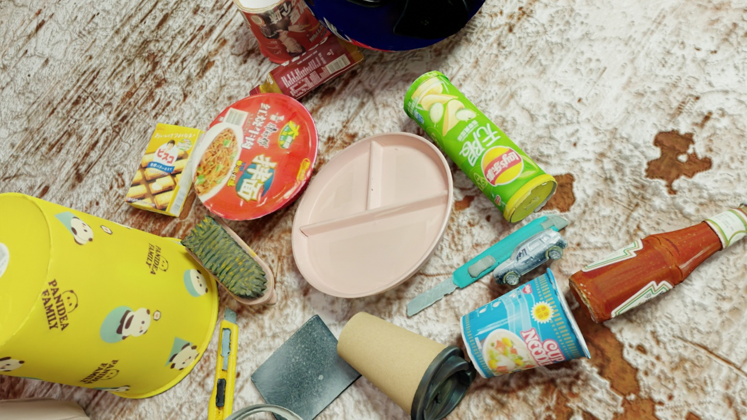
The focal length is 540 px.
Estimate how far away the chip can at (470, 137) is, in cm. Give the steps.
Edge pixels: (413, 81), (540, 208)
Real size across the line of sight ≈ 22.2 cm
Apparent size = sqrt((540 - 413)^2 + (208 - 81)^2) = 180 px
Distance from the camera = focal length * real size / apparent size = 540 * 22.2 / 180 = 66.6 cm
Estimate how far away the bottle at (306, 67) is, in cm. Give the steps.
Edge pixels: (249, 95), (343, 40)
Real size across the line of sight ≈ 16.0 cm
Apparent size = sqrt((343 - 249)^2 + (95 - 40)^2) = 109 px
Distance from the camera = focal length * real size / apparent size = 540 * 16.0 / 109 = 79.3 cm
